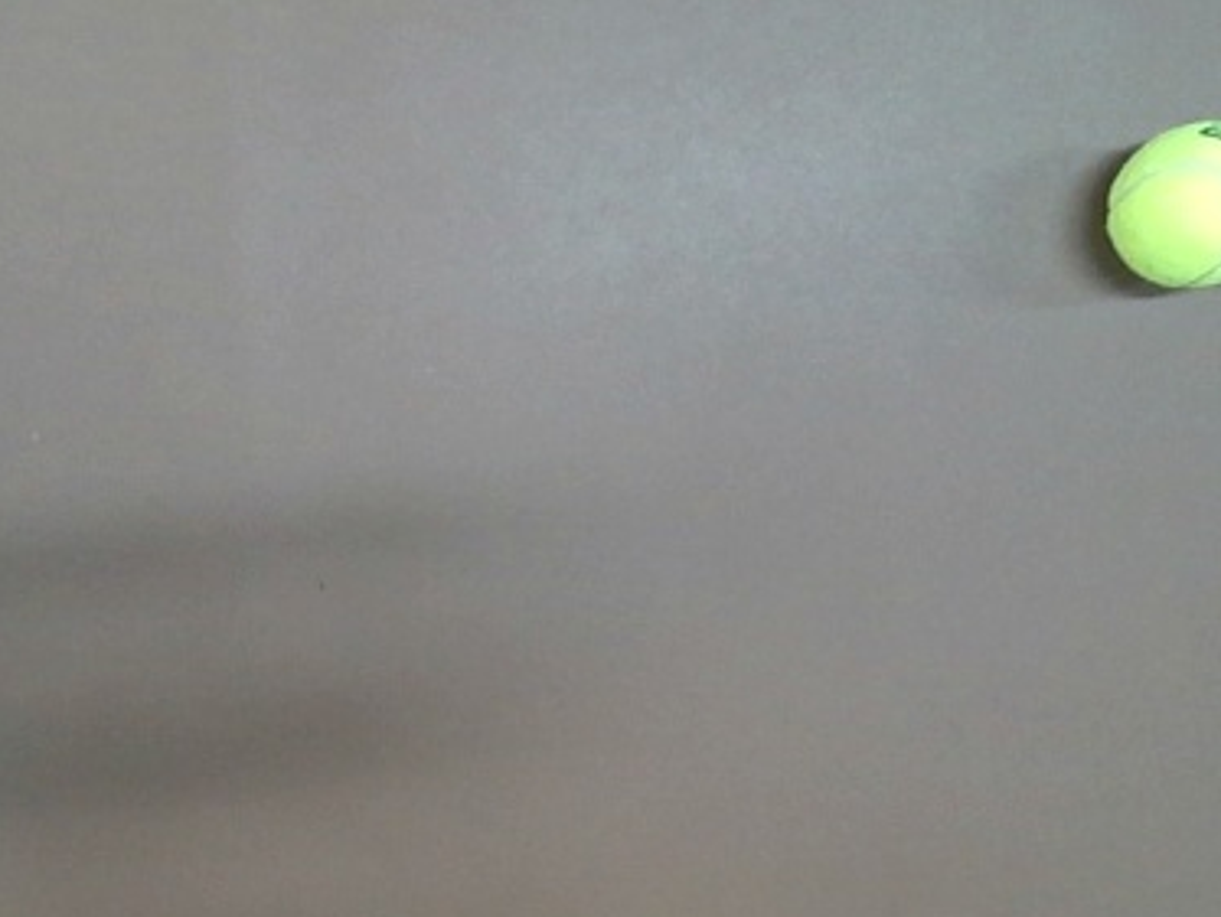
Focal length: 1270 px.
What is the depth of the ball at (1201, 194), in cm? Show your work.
Real size ~ 6.5 cm
Edges: (1201, 122), (1201, 285)
Size in the image = 285 - 122 = 163 px
Depth = focal length * real size / size in the image = 1270 * 6.5 / 163 = 50.6 cm
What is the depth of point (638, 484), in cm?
59.6
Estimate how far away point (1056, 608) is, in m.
0.595
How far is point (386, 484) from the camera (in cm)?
60.3
